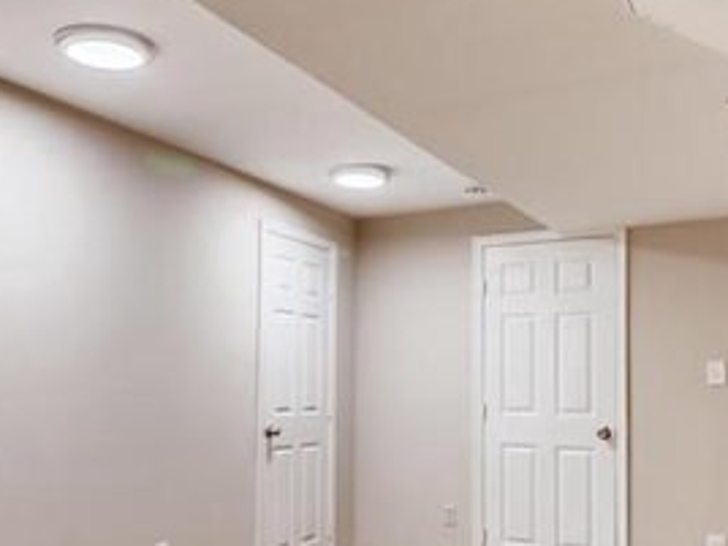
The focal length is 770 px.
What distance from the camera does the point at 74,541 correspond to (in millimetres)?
2802

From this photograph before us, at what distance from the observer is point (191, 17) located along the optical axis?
233cm

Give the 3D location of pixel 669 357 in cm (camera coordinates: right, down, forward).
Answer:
(164, 49, 436)

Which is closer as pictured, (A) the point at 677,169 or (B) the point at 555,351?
(A) the point at 677,169

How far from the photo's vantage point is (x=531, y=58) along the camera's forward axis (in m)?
2.19

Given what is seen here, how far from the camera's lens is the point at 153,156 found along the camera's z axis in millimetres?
3465

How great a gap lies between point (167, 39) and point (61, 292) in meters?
1.05

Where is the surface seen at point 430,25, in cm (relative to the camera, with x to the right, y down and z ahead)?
(14, -57, 197)

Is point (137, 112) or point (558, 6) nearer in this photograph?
point (558, 6)

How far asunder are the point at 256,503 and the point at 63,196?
1898 millimetres

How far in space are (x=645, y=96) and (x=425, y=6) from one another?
0.95m

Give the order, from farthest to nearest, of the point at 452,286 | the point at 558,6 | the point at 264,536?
the point at 452,286 → the point at 264,536 → the point at 558,6

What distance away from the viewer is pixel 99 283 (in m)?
3.08

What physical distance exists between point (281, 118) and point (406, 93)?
960 millimetres

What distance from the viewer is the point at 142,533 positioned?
3.15 meters

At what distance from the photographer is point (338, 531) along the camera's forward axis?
4.73 metres

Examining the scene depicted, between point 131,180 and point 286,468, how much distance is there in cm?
186

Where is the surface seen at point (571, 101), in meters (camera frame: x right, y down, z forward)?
(0.62, -0.50, 2.54)

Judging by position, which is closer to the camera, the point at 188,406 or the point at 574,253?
the point at 188,406

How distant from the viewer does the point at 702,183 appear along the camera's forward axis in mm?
3617

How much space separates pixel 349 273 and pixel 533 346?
1270 mm

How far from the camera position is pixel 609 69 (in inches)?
89.8

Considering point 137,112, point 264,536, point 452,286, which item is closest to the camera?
point 137,112
